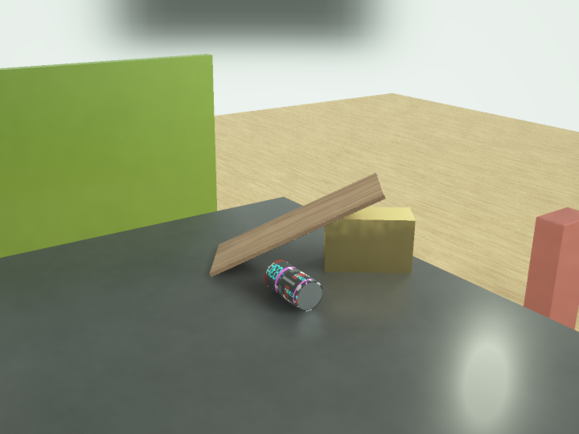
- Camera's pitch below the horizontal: 20 degrees
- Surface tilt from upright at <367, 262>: 0 degrees
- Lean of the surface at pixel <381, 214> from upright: 90 degrees
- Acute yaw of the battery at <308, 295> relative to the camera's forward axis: 33 degrees
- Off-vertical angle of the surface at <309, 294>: 0 degrees
